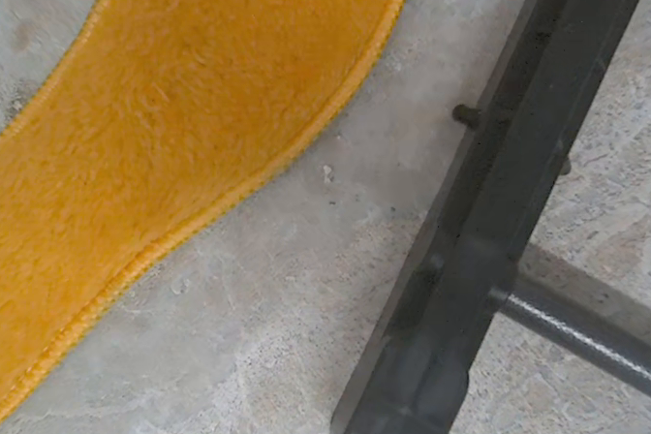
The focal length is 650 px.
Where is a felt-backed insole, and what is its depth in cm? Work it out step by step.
Position in the image: (226, 48)
Edges: (61, 60), (232, 204)
Size in pixels = sqrt((232 - 61)**2 + (204 - 60)**2) = 224 px
Real size ~ 6.7 cm
Distance from the camera = focal length * real size / size in pixels = 650 * 6.7 / 224 = 19.4 cm
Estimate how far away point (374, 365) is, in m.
0.187
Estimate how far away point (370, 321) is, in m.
0.201
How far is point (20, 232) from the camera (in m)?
0.195
